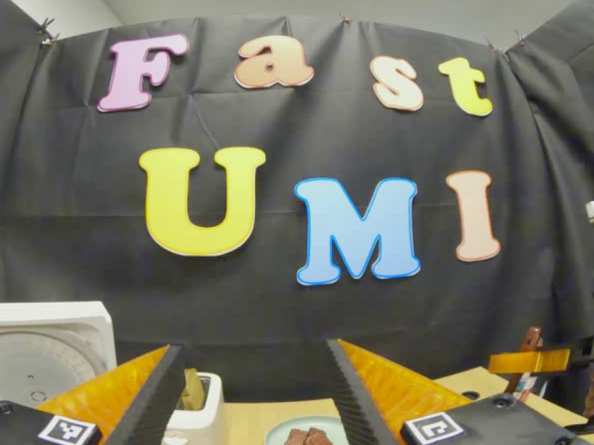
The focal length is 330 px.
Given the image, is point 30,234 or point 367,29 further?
point 367,29

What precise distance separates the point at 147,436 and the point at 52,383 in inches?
14.55

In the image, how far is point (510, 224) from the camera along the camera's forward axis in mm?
950

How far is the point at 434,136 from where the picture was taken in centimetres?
95.4

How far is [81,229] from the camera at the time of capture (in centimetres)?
78.0

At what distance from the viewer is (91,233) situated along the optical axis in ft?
2.579

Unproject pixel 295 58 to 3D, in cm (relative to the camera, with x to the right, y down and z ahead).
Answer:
(1.4, -62.3, 93.8)

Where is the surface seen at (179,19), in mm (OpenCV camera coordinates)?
(-417, -890, 924)

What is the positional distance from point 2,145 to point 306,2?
93.14 inches

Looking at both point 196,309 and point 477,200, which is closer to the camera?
point 196,309

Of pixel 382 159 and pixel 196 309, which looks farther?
pixel 382 159

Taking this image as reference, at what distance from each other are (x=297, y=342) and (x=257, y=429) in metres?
0.312

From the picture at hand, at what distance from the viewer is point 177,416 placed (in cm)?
43.5

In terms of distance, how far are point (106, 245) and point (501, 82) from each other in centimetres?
157.8

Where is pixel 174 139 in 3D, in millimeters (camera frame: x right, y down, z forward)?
(-359, -281, 866)

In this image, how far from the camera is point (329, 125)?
924 mm

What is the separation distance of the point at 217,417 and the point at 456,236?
87.3cm

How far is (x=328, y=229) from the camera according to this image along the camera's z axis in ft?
2.934

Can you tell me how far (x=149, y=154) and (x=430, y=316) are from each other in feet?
3.356

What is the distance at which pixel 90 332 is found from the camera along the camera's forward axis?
318 mm

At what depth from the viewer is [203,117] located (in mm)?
889
